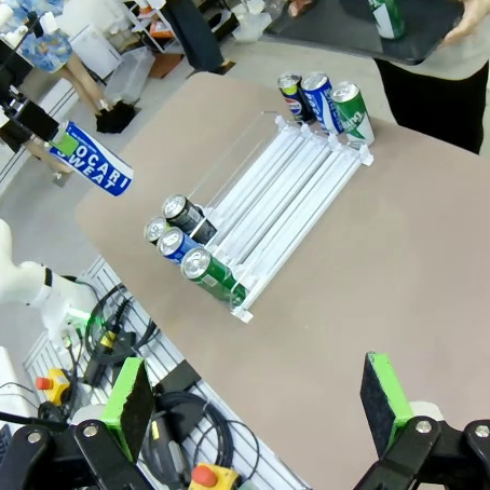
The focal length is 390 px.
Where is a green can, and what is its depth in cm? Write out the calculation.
Pixel: (201, 268)
Endpoints: (205, 289), (224, 265)
Size in the image = √((224 - 205)² + (289 - 265)²) = 31 px
True size ≈ 4.8 cm
Distance = focal length × true size / size in the image = 390 × 4.8 / 31 = 60.4 cm
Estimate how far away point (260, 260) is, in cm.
70.4
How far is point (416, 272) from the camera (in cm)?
57.4
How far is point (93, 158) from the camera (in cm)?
48.2
